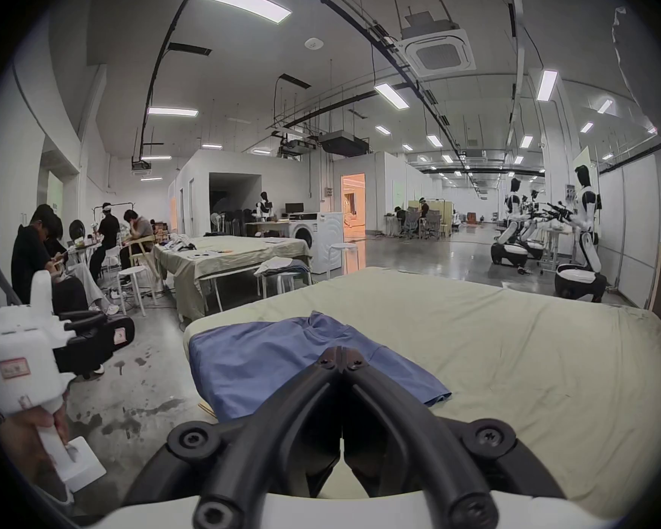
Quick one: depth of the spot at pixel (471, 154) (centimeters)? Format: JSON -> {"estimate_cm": 694.1}
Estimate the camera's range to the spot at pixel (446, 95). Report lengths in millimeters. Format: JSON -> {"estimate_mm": 5129}
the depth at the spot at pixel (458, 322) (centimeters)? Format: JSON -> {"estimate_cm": 61.8}
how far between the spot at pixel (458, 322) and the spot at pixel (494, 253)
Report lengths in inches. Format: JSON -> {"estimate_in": 140.8}
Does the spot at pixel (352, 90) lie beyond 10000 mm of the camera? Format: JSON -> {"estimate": false}
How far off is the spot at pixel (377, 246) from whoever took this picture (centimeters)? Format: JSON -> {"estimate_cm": 571.2}
